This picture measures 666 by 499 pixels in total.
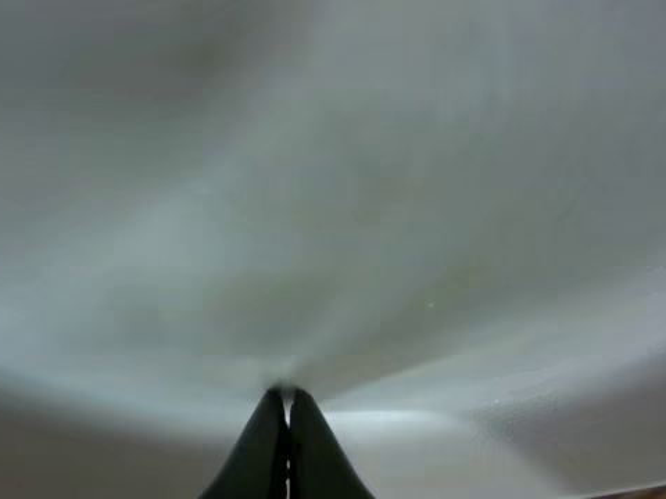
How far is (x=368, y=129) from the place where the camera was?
89 mm

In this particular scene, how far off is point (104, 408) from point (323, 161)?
0.086 meters

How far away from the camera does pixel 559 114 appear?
0.292 ft

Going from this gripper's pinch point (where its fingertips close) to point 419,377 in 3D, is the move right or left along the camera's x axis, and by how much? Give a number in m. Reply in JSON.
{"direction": "right", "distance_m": 0.031}

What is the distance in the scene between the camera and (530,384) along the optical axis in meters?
0.112

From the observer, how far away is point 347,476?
2.41 inches

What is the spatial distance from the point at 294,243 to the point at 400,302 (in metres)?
0.028

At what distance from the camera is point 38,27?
78 millimetres

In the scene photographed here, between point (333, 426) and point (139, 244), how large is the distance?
6.6 cm

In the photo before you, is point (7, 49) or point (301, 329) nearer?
point (7, 49)

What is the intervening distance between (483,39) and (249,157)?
0.048 meters

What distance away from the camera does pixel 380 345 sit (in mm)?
108

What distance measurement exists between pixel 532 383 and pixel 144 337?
9.3cm

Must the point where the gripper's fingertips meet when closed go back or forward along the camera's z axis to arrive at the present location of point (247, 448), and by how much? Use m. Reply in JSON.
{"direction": "back", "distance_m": 0.028}

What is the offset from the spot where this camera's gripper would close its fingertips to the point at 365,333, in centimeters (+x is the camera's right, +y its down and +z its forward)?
(1.7, -1.5, 1.2)

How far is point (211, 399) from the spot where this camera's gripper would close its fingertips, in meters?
0.028

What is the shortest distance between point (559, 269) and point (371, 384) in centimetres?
5.0

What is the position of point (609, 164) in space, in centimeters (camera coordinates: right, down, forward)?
(5.4, -1.7, 9.3)

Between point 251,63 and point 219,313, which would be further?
point 219,313

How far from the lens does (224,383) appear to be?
0.111m

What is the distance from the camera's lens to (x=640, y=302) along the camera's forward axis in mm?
104

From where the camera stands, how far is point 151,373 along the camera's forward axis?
4.30 inches

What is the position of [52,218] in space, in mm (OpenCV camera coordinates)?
(-62, -7, 93)

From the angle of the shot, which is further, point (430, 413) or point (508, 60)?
point (430, 413)

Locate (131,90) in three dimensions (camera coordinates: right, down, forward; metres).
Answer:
(-0.039, -0.031, 0.084)
